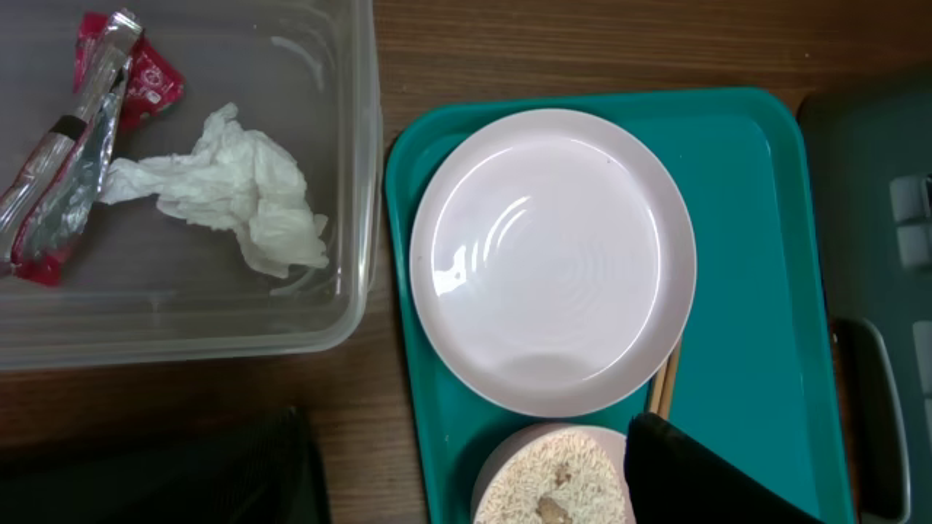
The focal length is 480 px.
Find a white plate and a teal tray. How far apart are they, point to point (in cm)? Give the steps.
White plate: pixel (555, 246), depth ≈ 30.3 cm
Teal tray: pixel (755, 406), depth ≈ 34.2 cm
Offset in the image plane ≈ 19.2 cm
Depth offset = 34.2 − 30.3 = 3.9 cm
Total distance = √(offset in the image plane² + depth offset²) = √(19.2² + 3.9²) = 19.6 cm
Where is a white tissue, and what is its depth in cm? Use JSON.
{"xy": [230, 187], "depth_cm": 22.6}
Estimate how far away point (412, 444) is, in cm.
28.6
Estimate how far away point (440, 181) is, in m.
0.273
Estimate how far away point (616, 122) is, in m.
0.320
